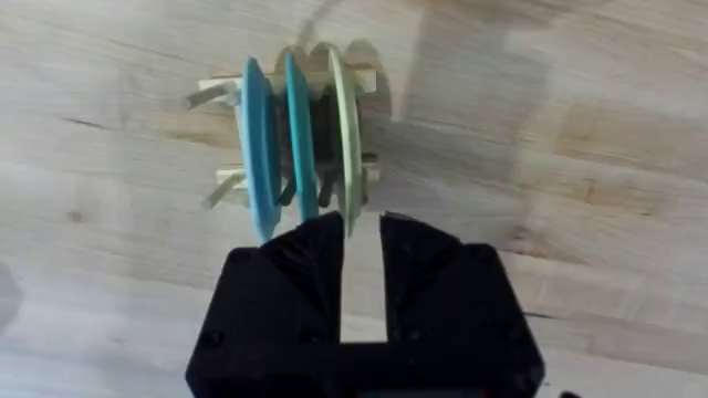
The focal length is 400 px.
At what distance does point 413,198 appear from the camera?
0.333 m

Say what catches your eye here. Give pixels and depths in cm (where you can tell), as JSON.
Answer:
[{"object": "blue plate", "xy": [259, 149], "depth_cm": 22.0}, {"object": "teal plate", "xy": [299, 138], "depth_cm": 21.3}, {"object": "cream plate", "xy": [345, 138]}]

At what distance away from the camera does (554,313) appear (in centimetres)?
37.0

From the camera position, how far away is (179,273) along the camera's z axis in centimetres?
36.2

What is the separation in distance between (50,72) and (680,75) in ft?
1.531

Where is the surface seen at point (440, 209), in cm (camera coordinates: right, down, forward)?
(6.8, 1.3, 33.6)

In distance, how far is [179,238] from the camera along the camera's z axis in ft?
1.149

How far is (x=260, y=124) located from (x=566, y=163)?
24.0cm

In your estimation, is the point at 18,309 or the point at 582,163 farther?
the point at 18,309

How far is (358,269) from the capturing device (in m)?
0.357

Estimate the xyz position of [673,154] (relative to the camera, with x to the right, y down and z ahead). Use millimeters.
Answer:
(246, -31, 316)

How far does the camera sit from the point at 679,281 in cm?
35.6

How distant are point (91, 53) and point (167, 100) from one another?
0.201ft

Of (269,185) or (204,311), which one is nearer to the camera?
(269,185)

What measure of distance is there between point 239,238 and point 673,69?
0.360 metres

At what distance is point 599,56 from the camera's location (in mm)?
291

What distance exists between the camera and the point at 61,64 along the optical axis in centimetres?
30.1
